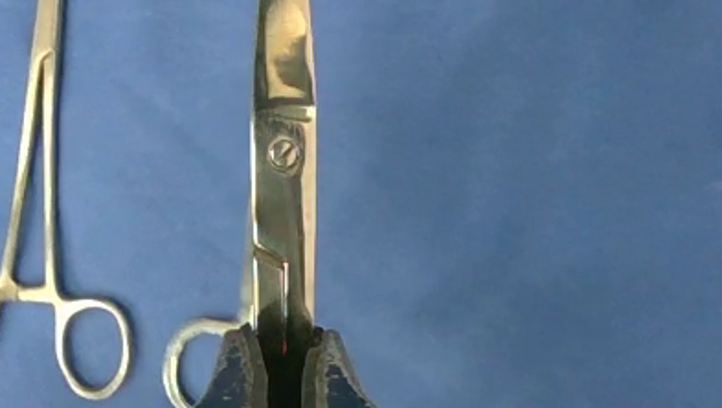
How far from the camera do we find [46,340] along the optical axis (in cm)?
22.3

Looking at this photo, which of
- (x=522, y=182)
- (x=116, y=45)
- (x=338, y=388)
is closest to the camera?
(x=338, y=388)

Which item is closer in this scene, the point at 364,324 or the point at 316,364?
the point at 316,364

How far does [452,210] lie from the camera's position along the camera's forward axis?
197 millimetres

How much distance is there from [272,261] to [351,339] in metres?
0.080

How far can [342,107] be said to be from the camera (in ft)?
0.670

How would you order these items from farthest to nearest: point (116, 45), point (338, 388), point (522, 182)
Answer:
point (116, 45)
point (522, 182)
point (338, 388)

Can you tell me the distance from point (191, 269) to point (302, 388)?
0.111 m

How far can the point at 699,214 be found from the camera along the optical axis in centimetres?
18.4

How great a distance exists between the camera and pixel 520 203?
0.193 m

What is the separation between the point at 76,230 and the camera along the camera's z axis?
223mm

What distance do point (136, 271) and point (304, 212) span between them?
107 mm

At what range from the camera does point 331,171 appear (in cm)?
20.5

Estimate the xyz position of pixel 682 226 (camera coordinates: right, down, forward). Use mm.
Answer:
(72, 5, 185)

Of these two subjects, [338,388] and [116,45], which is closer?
[338,388]

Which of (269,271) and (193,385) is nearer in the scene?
(269,271)

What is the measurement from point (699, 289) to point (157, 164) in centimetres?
14.0

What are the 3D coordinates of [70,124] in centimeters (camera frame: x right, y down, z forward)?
(-8.4, -2.3, 22.4)

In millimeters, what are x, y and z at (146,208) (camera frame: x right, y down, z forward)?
(-60, 1, 218)

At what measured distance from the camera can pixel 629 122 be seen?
18.8 cm

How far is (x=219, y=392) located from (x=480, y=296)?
0.329ft

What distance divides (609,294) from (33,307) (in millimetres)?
158

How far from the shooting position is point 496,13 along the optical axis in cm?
19.6
